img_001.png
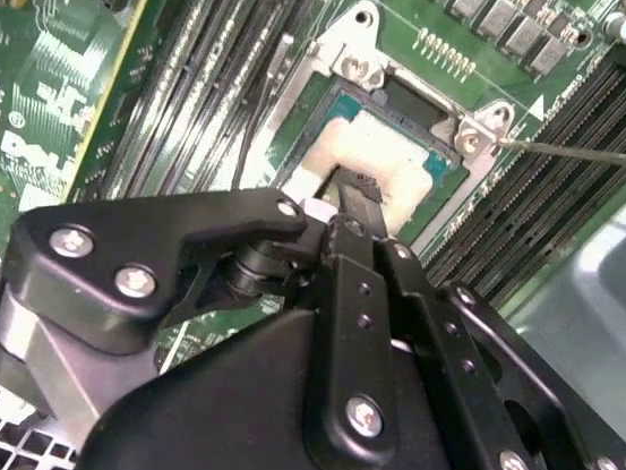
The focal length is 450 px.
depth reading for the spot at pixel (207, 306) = 0.11 metres
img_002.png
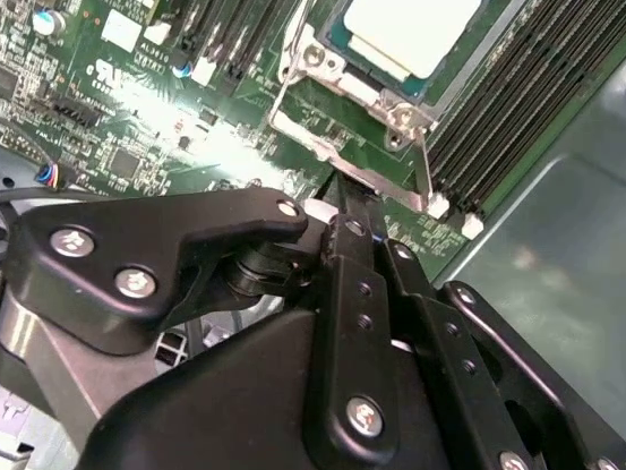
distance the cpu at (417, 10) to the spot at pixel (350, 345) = 0.15 metres
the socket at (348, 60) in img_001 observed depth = 0.14 metres
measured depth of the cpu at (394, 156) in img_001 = 0.15 metres
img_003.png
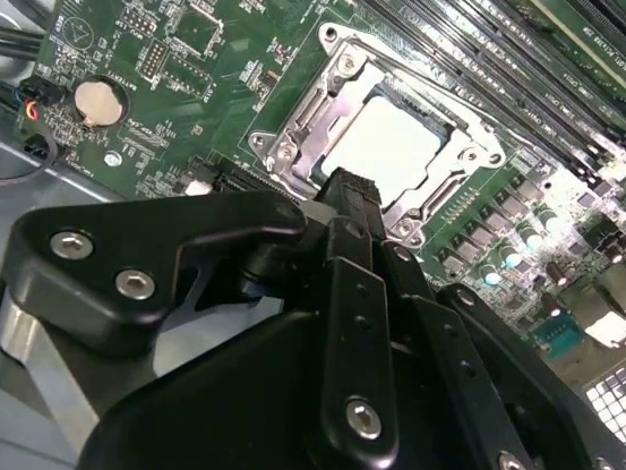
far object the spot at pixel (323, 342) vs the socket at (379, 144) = The socket at (379, 144)
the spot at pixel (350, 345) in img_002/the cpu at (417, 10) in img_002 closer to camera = The spot at pixel (350, 345) in img_002
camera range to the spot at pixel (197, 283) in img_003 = 0.10 metres
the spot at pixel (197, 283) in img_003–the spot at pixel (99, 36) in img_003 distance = 0.14 metres
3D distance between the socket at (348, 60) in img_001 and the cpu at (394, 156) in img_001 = 0.03 metres
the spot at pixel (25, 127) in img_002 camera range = 0.20 metres
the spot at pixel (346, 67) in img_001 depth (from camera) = 0.14 metres
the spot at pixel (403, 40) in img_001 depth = 0.14 metres
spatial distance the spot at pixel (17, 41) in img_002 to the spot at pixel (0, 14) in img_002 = 0.01 metres
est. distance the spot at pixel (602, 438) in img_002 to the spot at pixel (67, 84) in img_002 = 0.22 metres
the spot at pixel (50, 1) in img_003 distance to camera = 0.19 metres
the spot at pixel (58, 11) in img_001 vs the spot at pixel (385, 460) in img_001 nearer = The spot at pixel (385, 460) in img_001
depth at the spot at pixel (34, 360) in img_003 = 0.07 metres
